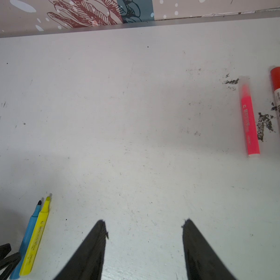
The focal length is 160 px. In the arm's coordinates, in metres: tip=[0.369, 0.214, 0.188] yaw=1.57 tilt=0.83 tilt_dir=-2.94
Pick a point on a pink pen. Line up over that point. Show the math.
Pink pen: at (249, 121)
Spot straight below the gripper: (165, 208)
Gap right in the image ≈ 0.142 m
Gap up in the image ≈ 0.122 m
Image right, in the arm's axes = (cos(yaw), sin(yaw)) = (cos(1.57), sin(1.57)) = (0.001, 1.000)
Image up, in the arm's axes = (-sin(yaw), cos(yaw)) = (-1.000, 0.001)
Move = gap right × image right + gap up × image up = 0.142 × (0.001, 1.000) + 0.122 × (-1.000, 0.001) = (-0.122, 0.142) m
Target = tip + move = (0.369, 0.214) + (-0.122, 0.142) = (0.247, 0.356) m
Length of the move = √((-0.122)² + 0.142²) = 0.187 m
Already lined up (within 0.02 m)? 0.187 ≥ 0.02, so no
